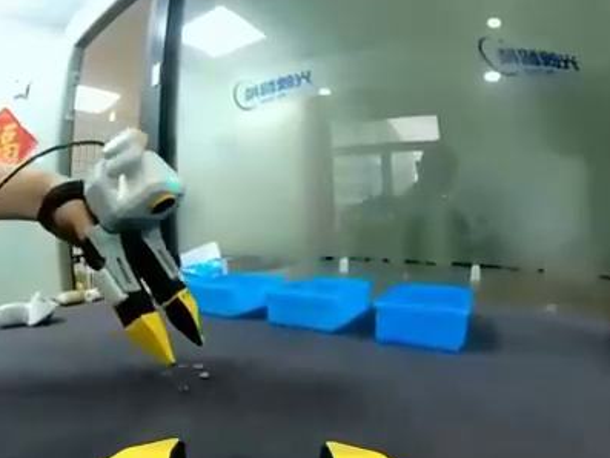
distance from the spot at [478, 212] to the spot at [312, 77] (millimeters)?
490 mm
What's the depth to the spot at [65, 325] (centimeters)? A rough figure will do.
42 cm
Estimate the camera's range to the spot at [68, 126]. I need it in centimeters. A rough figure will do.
149 cm
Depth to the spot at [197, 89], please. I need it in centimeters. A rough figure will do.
95 cm
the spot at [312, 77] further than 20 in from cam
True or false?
true
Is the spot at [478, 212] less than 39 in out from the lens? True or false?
true
